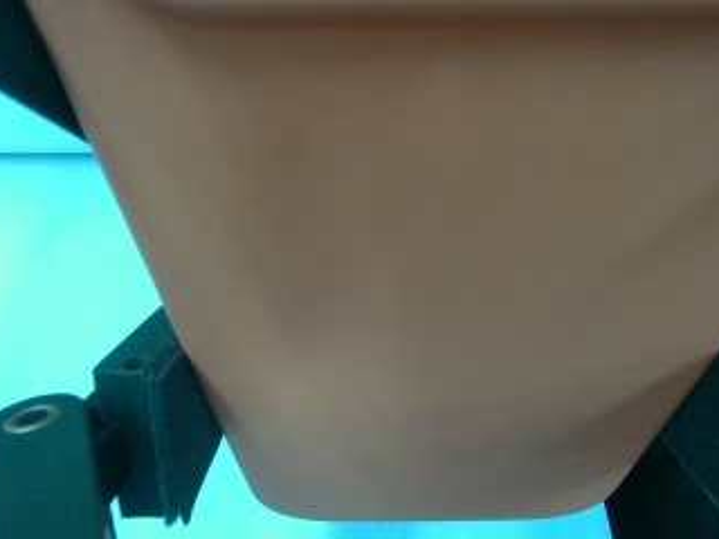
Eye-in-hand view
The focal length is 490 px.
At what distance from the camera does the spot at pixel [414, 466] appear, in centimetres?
8 centimetres

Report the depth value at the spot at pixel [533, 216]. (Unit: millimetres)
48 millimetres

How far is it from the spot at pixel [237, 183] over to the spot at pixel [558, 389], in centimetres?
5 centimetres

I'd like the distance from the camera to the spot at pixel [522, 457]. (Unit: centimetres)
8 centimetres

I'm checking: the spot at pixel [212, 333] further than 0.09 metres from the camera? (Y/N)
N

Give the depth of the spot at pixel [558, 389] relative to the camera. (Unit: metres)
0.07 metres

